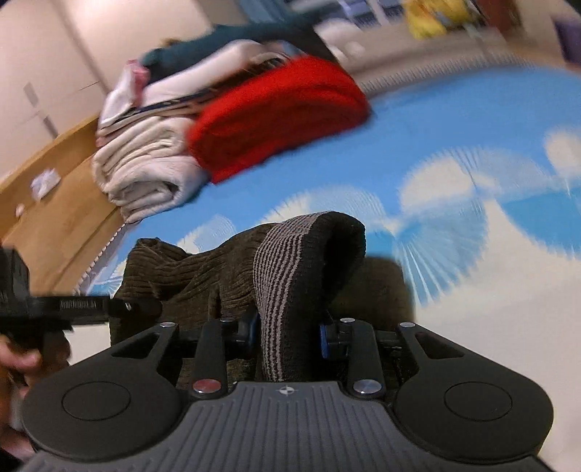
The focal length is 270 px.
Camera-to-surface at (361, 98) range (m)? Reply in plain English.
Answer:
About 0.685 m from the camera.
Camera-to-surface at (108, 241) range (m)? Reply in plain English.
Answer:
About 1.108 m from the camera.
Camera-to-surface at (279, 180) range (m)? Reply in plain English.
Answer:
About 0.690 m from the camera.
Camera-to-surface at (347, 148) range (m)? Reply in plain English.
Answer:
About 0.648 m from the camera.
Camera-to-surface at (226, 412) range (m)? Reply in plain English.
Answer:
About 0.048 m from the camera.
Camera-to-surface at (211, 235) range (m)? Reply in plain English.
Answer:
About 0.638 m from the camera.
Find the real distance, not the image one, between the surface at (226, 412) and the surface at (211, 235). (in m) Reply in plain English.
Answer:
That's roughly 0.616 m.
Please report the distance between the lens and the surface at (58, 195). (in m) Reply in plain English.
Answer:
The depth is 0.868 m.
